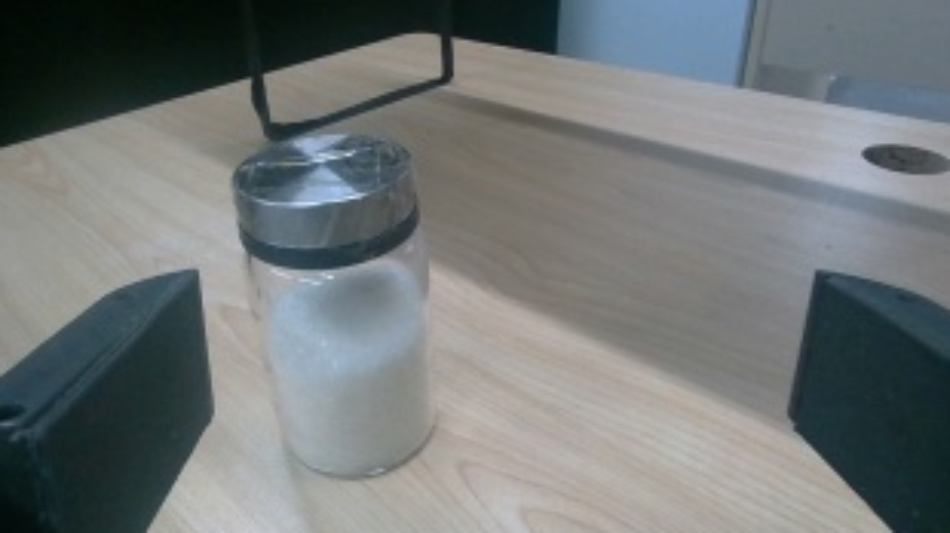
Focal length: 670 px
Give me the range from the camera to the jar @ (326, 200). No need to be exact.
Around 20 cm
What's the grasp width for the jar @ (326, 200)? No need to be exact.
Around 6 cm
